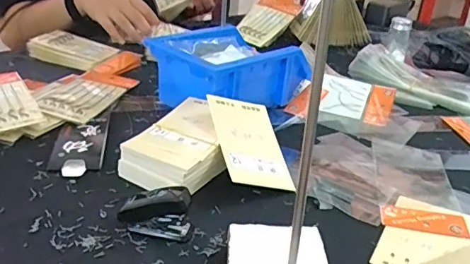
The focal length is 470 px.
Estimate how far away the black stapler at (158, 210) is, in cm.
36.3
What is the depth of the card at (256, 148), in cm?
45.5
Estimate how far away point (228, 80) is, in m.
0.554
